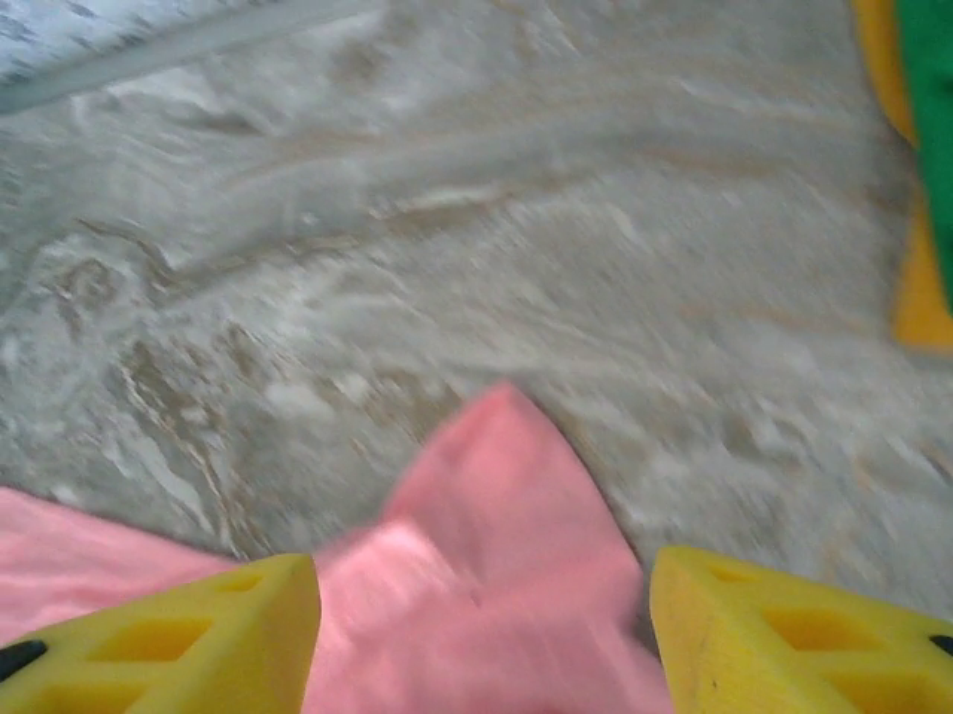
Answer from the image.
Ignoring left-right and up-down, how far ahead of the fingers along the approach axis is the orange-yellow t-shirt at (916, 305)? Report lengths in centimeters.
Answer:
about 9.6 cm
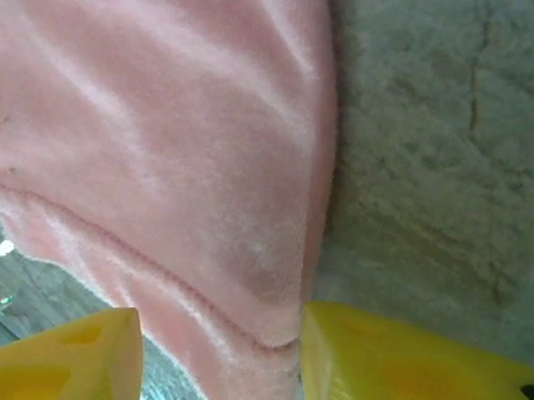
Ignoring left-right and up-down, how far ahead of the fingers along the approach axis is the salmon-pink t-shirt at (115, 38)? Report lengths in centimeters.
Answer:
about 2.9 cm
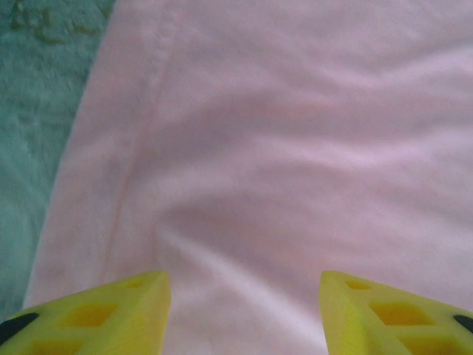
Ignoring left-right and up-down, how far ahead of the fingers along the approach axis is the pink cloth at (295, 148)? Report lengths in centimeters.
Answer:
about 5.2 cm
